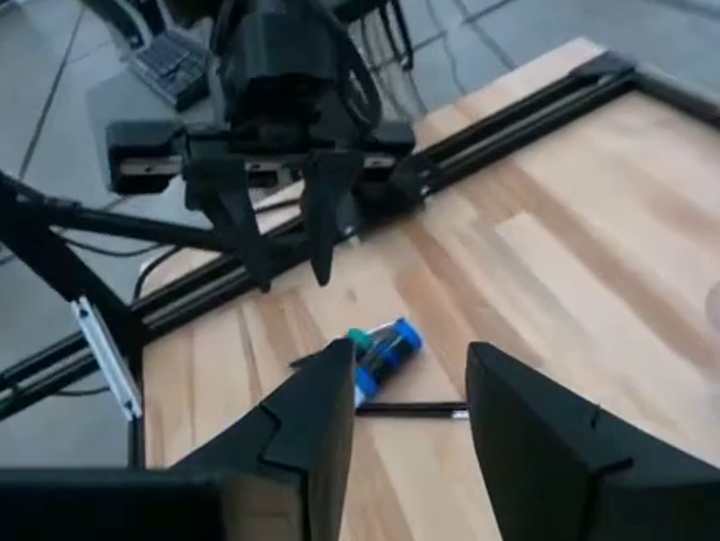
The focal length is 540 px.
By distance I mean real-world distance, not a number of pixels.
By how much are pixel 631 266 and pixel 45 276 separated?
0.616 m

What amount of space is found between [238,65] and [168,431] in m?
0.436

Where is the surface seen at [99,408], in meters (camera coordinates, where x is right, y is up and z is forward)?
(-0.918, -0.485, 1.877)

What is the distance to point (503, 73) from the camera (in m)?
2.474

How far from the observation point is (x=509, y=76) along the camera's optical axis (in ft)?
2.701

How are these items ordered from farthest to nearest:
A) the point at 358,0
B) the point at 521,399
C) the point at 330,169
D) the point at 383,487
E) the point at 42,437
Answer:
the point at 42,437, the point at 358,0, the point at 383,487, the point at 330,169, the point at 521,399

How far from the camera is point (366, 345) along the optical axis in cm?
52.6

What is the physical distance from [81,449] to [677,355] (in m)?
1.865

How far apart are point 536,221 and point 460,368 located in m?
0.204

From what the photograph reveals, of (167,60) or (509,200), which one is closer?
(509,200)

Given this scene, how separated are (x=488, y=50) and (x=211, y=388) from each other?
2537mm

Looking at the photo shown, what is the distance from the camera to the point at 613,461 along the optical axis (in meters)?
0.061

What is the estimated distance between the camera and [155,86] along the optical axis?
109.3 centimetres

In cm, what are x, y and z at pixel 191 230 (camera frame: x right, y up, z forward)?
(-19.5, 4.7, 62.2)

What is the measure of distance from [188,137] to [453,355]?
13.14 inches

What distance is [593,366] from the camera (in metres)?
0.462

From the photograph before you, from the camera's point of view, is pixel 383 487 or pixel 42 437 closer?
pixel 383 487

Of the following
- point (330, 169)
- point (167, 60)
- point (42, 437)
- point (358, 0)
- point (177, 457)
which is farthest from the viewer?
point (42, 437)

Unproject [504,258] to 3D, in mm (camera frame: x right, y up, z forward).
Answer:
(158, 13, 582)

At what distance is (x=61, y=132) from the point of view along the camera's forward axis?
142.32 inches

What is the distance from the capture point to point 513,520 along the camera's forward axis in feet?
0.269

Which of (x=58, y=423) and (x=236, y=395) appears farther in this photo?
(x=58, y=423)

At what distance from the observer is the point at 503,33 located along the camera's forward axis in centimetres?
273.8
